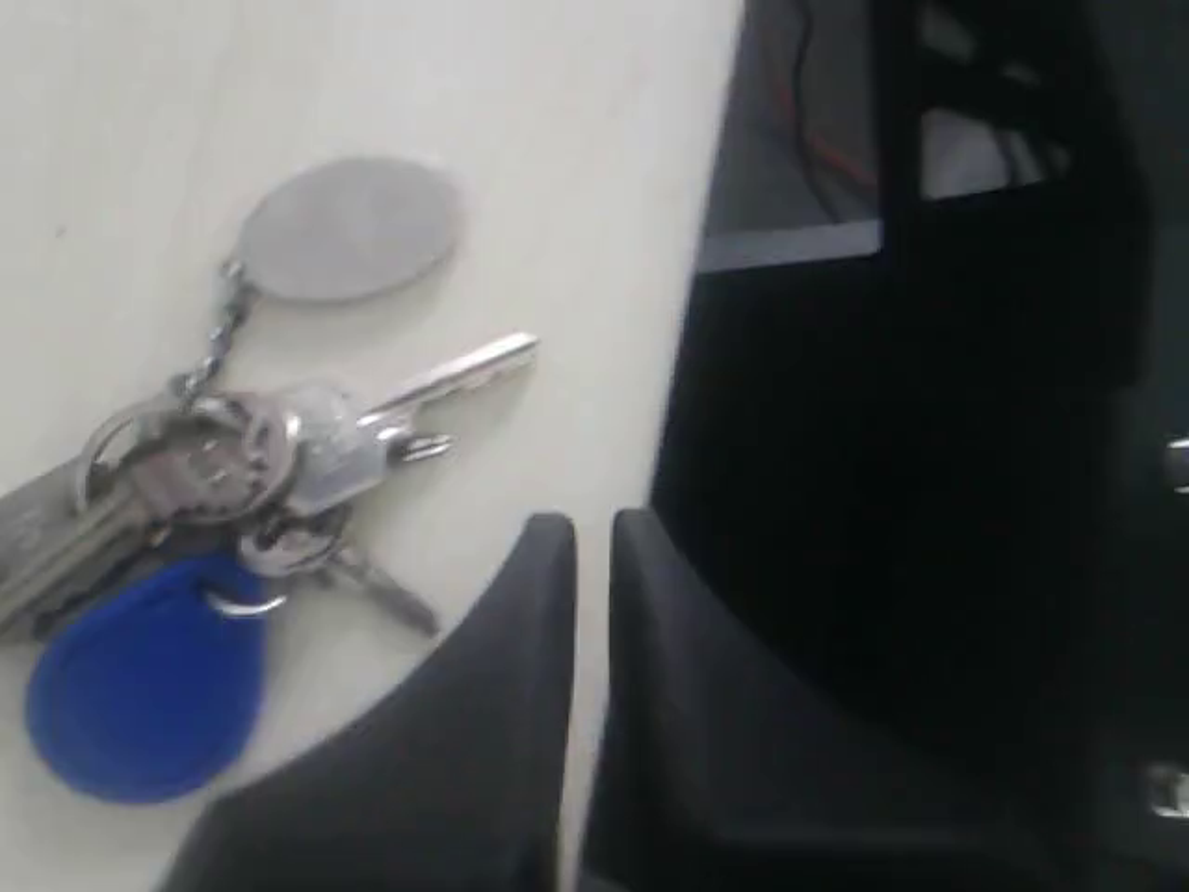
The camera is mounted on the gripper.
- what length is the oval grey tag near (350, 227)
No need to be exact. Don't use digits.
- four centimetres
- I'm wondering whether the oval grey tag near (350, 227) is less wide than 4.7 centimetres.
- yep
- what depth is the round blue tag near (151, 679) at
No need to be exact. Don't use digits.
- fourteen centimetres
